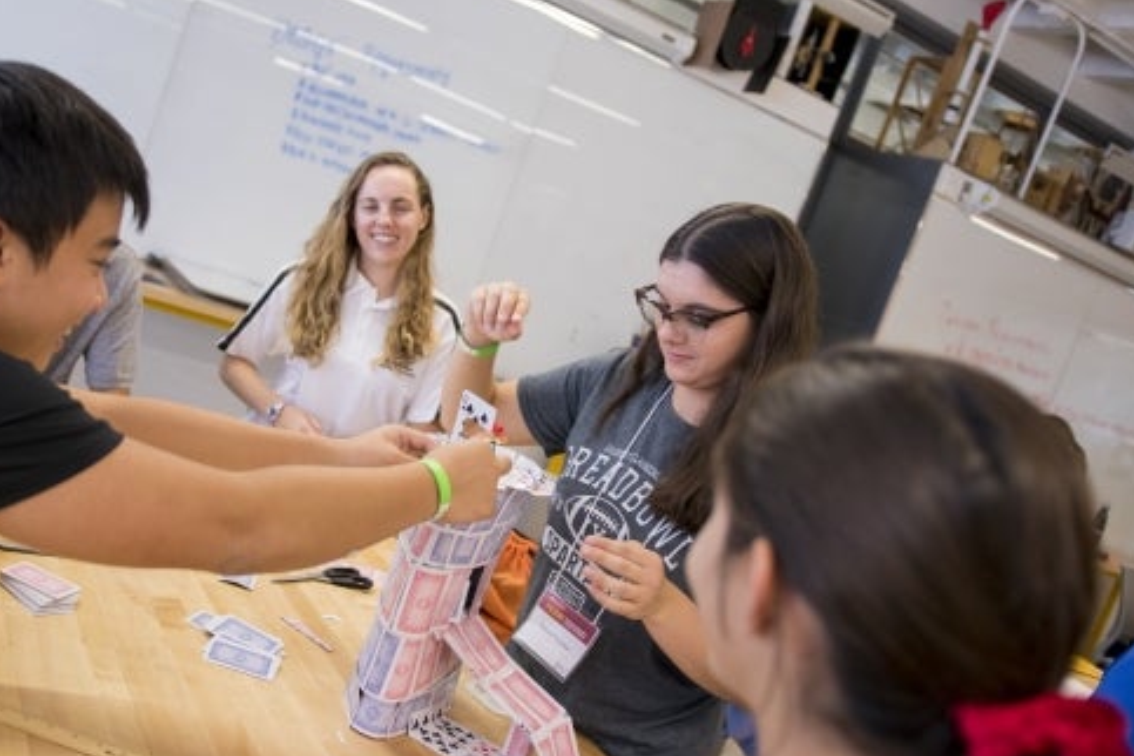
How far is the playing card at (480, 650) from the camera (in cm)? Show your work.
Edge pixels: (453, 620), (496, 674)
Physical span ≈ 9.4 cm
Span in pixels = √((496 − 453)² + (674 − 620)²) = 69 px
Focal length ≈ 940 px
Distance from the camera = focal length × physical span ÷ span in pixels = 940 × 9.4 ÷ 69 = 128.1 cm
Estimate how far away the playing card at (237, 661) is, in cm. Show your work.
Edge pixels: (204, 647), (278, 670)
Physical span ≈ 10.9 cm
Span in pixels = √((278 − 204)² + (670 − 647)²) = 77 px
Distance from the camera = focal length × physical span ÷ span in pixels = 940 × 10.9 ÷ 77 = 133.1 cm
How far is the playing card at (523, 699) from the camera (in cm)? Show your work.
Edge pixels: (492, 671), (551, 727)
Physical span ≈ 10.6 cm
Span in pixels = √((551 − 492)² + (727 − 671)²) = 81 px
Distance from the camera = focal length × physical span ÷ span in pixels = 940 × 10.6 ÷ 81 = 123.0 cm
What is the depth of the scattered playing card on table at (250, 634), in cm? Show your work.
Edge pixels: (211, 622), (283, 647)
Physical span ≈ 11.2 cm
Span in pixels = √((283 − 211)² + (647 − 622)²) = 76 px
Distance from the camera = focal length × physical span ÷ span in pixels = 940 × 11.2 ÷ 76 = 138.5 cm
